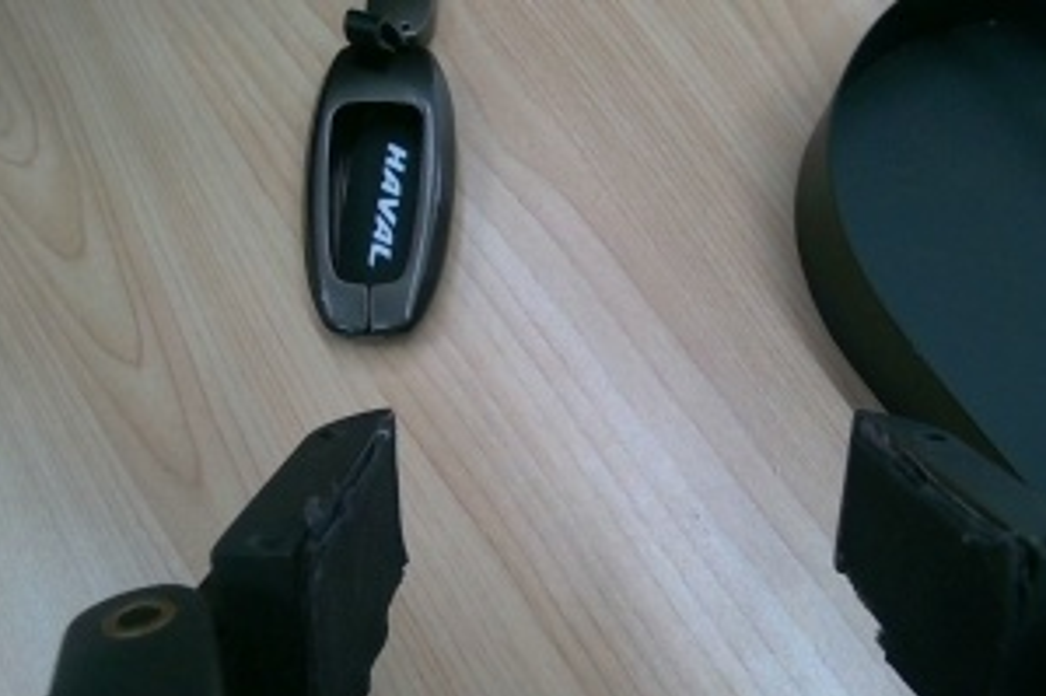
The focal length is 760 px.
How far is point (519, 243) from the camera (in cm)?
22.0
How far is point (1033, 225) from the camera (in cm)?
22.3
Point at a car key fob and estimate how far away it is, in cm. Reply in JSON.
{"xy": [379, 197], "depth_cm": 20.7}
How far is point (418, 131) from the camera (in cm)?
21.1
